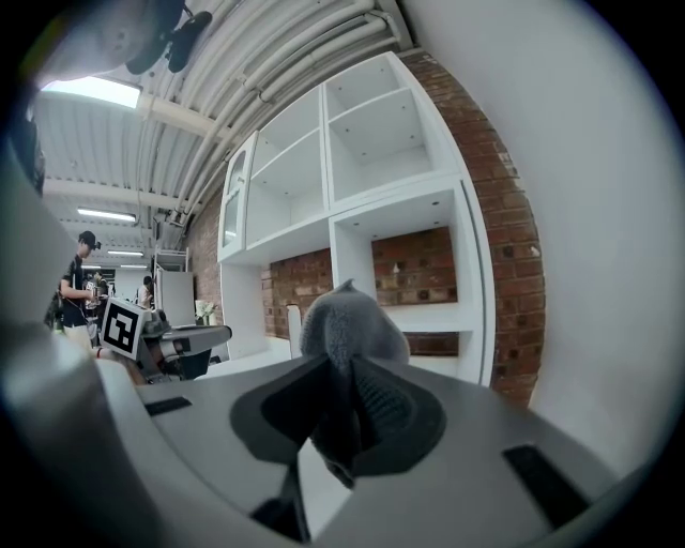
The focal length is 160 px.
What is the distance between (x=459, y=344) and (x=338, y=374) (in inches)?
17.93

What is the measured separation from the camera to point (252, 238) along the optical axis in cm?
60.2

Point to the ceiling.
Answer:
[163, 90]

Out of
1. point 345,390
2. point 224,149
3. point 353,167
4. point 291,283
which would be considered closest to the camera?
point 345,390

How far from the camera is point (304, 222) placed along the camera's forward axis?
41.9 cm

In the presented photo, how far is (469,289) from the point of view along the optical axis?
252 millimetres

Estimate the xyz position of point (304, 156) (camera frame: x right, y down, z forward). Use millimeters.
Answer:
(-151, -448, 530)

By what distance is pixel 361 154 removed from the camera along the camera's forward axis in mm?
543

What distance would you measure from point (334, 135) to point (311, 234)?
335 mm

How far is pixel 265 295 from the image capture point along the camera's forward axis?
100.9 cm

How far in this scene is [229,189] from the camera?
0.71 m

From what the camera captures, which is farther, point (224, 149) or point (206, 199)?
point (206, 199)

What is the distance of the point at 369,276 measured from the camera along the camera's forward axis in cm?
51.1

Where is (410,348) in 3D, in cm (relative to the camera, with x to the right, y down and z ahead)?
(25.4, 28.6, 56.1)

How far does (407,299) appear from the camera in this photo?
1.896 ft

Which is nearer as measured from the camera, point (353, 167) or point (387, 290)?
point (353, 167)

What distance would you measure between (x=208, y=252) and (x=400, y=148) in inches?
92.09

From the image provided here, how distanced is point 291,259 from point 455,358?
0.87 m
